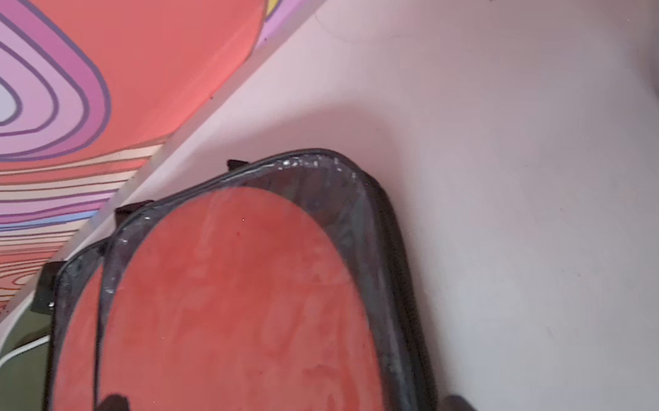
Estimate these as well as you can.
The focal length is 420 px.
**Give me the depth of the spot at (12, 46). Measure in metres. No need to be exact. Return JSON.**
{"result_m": 0.25}

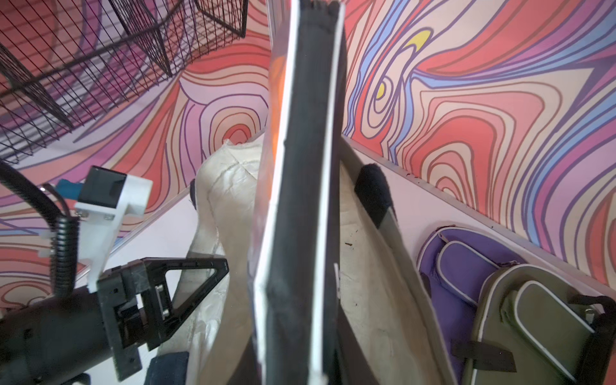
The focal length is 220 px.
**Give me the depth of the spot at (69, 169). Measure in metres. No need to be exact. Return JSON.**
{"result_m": 0.36}

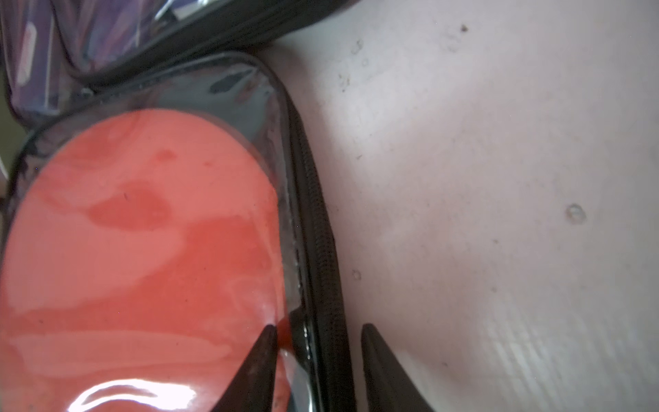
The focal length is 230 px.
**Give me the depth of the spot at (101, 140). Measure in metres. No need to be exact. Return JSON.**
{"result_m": 0.12}

